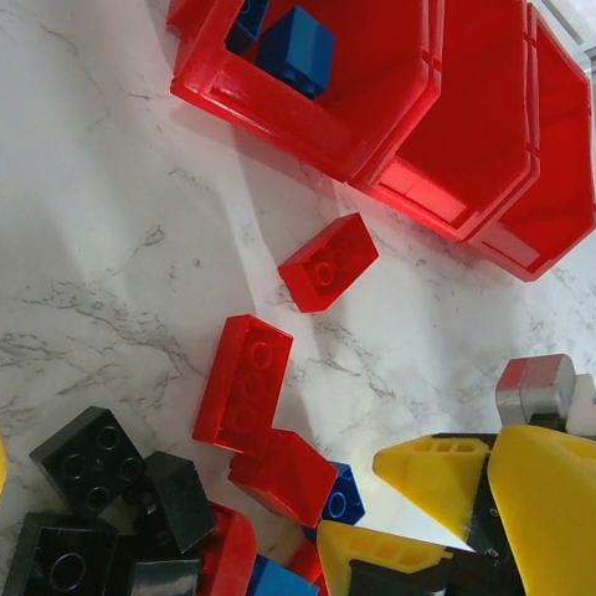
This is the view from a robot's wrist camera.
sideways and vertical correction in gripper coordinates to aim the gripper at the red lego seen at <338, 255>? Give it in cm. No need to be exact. 5 cm to the right and 5 cm down
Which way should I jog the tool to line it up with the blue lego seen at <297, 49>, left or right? right
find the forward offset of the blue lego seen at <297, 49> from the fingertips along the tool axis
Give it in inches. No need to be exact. about 9 in
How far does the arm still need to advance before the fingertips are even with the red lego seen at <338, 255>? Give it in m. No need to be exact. about 0.19 m
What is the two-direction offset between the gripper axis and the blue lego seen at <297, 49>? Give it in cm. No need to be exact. 3 cm to the right and 6 cm up
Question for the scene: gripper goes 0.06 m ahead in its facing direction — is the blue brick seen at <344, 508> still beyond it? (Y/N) Y
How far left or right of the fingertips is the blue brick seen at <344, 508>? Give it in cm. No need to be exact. 5 cm to the right
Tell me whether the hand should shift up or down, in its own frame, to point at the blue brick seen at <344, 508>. down
